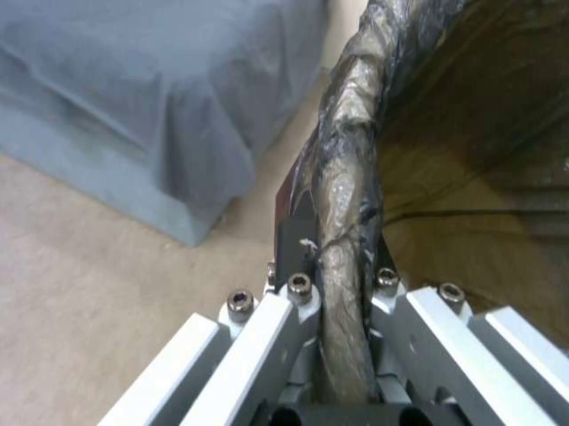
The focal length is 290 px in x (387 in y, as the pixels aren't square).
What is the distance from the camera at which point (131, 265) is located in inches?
21.93

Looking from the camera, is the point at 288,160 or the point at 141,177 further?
the point at 288,160

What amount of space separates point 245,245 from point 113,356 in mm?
264

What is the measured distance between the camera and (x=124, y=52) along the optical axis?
15.54 inches

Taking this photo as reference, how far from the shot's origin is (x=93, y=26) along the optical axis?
432 millimetres

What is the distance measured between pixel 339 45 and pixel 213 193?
763 millimetres

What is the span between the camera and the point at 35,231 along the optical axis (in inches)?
23.63

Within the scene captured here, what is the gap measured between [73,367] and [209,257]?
0.25 m

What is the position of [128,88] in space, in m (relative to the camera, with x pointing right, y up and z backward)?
(-0.216, 0.135, -0.399)

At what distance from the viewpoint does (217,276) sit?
548 mm

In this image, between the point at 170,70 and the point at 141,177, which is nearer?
the point at 170,70

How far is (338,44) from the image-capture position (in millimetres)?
1022

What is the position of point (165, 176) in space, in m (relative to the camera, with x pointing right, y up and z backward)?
(-0.174, 0.046, -0.422)

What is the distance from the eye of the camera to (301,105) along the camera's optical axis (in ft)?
3.09

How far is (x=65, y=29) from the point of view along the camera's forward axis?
16.78 inches

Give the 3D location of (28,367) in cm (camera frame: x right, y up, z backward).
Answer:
(-38.9, -16.8, -44.0)

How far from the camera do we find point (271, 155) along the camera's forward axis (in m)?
0.78

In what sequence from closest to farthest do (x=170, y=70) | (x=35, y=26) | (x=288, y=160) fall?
(x=170, y=70) → (x=35, y=26) → (x=288, y=160)

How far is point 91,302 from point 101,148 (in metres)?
0.21

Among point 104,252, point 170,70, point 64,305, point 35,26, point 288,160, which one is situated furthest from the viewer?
point 288,160

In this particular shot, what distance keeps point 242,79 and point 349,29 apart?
2.181 feet

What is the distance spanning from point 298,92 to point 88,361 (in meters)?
0.59
